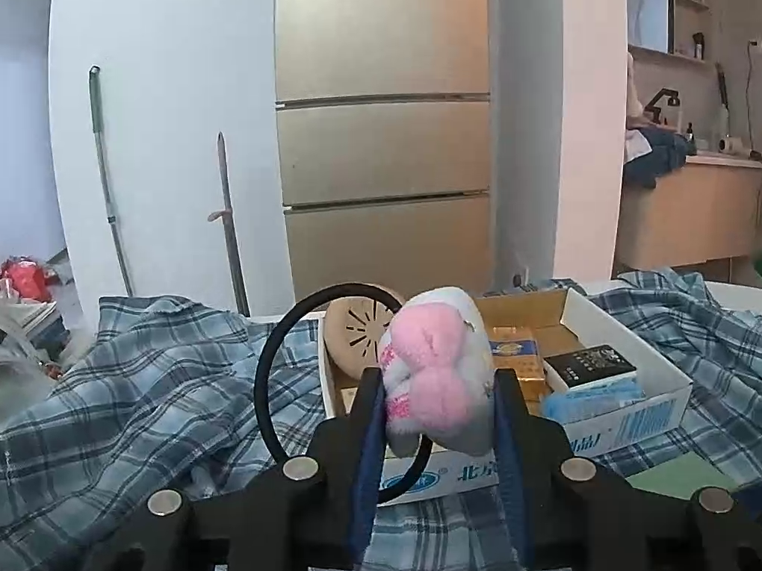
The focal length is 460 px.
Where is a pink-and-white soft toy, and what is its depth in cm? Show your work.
Position in the image: (432, 353)
Opposite edges: (382, 372), (493, 372)
Size in the image = 493 − 382 = 111 px
Physical size ≈ 2.8 cm
Depth = focal length × physical size ÷ size in the image = 460 × 2.8 ÷ 111 = 11.6 cm
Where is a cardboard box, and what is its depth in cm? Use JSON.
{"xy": [565, 323], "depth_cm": 43.8}
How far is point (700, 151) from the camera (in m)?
1.652
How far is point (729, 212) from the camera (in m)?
1.534
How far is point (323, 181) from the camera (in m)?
1.047
